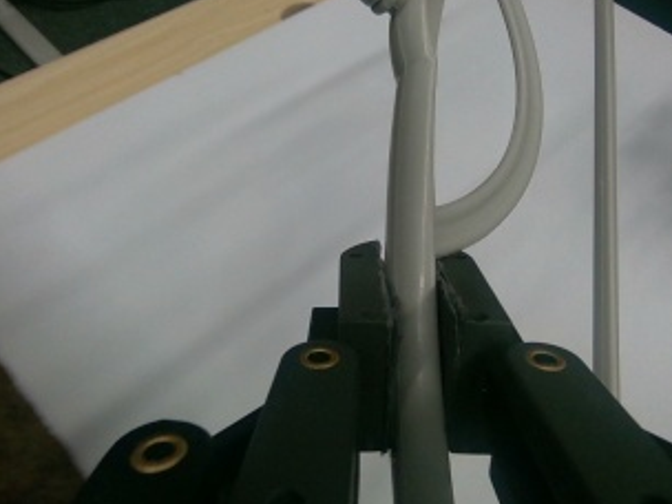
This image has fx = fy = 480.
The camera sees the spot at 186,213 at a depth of 316mm.
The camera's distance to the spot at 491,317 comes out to 79mm.
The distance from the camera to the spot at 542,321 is 290mm.
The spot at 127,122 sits 352mm from the camera.
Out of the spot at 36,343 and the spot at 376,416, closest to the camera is the spot at 376,416.
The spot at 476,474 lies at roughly 244mm from the camera.
